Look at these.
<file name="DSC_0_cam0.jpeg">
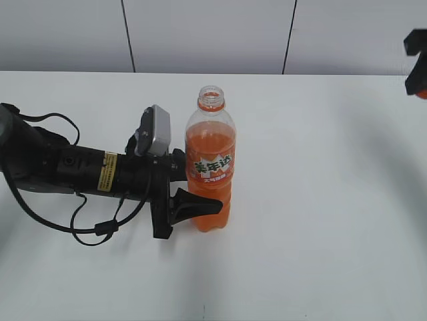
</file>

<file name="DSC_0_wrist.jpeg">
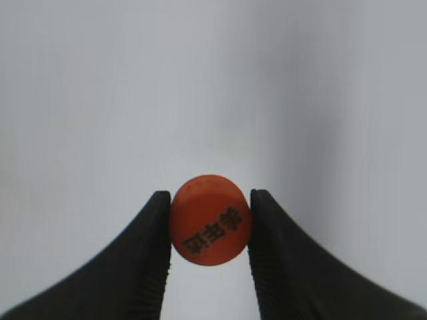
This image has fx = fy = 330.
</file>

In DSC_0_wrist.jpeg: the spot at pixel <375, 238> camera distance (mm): 304
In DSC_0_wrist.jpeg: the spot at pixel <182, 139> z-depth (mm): 319
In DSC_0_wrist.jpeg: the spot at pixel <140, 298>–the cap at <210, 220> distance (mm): 40
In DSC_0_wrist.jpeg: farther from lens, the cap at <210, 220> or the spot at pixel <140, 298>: cap at <210, 220>
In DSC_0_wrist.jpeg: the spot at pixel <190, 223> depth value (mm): 106
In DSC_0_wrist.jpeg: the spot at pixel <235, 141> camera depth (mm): 315
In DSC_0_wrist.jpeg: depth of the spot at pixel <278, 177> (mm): 311
